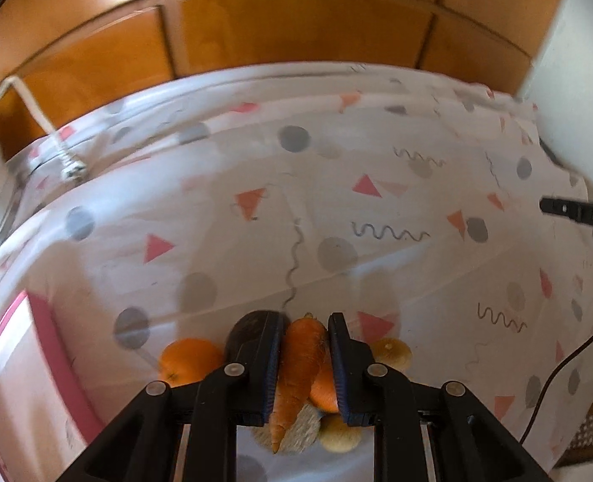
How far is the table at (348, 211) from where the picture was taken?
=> The camera is 21.4 centimetres from the table at (348, 211).
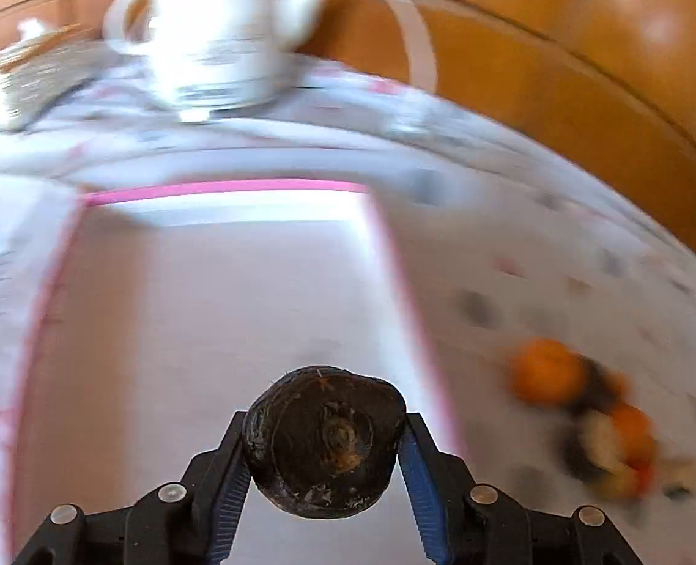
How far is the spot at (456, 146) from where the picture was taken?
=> The camera is 39.2 centimetres from the spot at (456, 146).
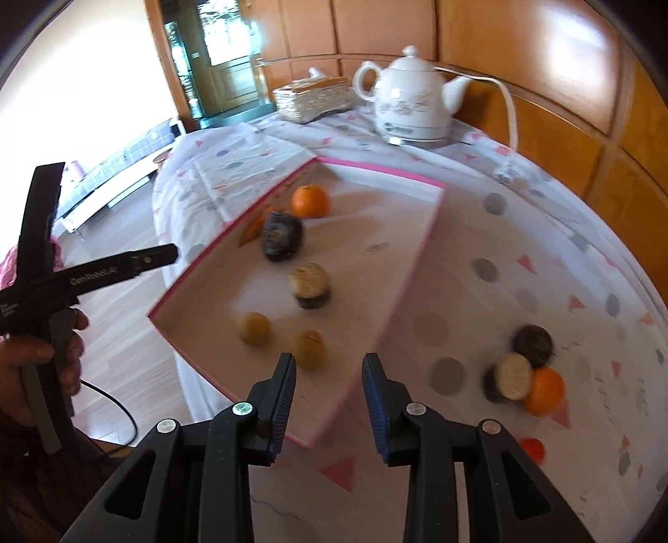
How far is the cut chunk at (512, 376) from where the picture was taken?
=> The camera is 14.3 centimetres from the cut chunk at (512, 376).
